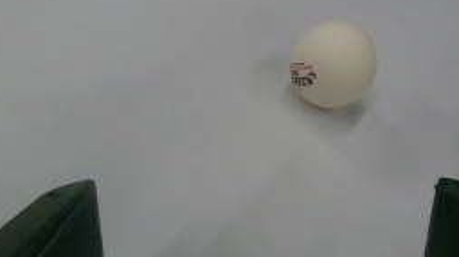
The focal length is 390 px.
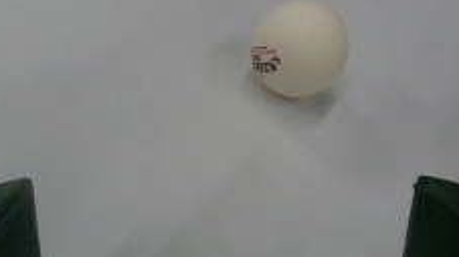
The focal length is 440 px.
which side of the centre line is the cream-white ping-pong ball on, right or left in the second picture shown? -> Right.
